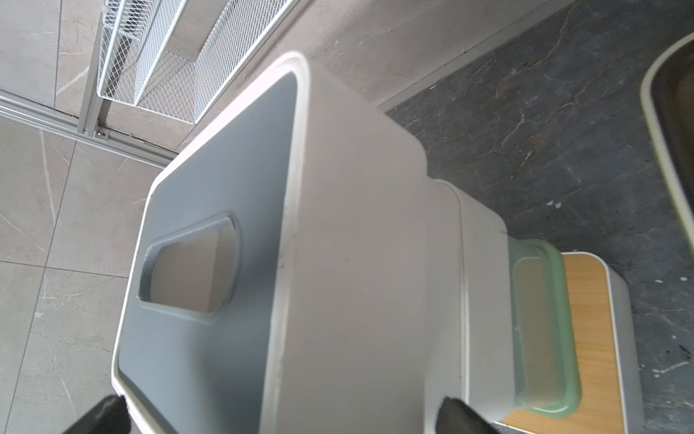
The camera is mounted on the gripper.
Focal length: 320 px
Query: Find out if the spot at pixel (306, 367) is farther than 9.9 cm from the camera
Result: No
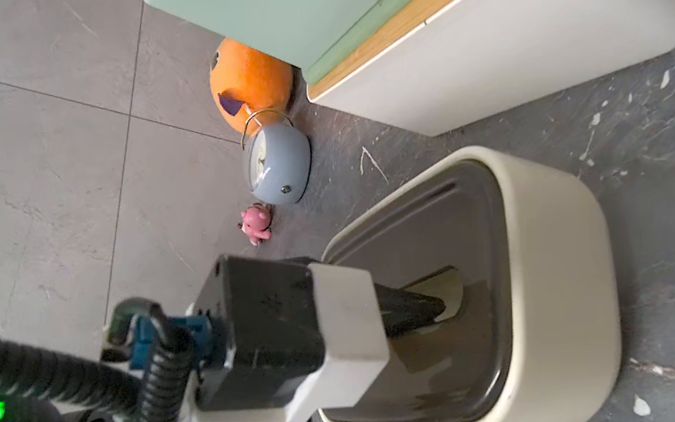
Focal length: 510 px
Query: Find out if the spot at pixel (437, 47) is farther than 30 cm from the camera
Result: No
